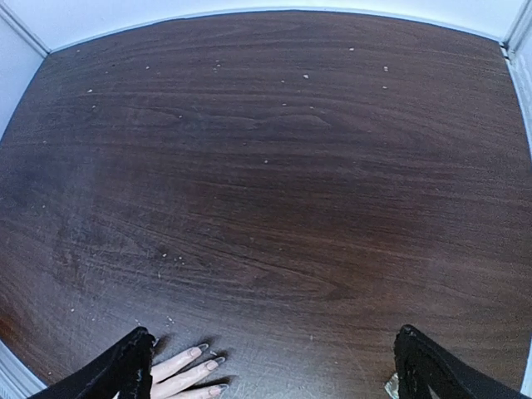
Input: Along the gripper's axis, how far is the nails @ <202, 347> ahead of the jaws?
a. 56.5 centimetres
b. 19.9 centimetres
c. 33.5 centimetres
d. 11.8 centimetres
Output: d. 11.8 centimetres
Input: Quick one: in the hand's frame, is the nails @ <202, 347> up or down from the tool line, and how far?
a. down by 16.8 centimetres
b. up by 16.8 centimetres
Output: a. down by 16.8 centimetres
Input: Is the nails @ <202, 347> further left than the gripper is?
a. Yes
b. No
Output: a. Yes
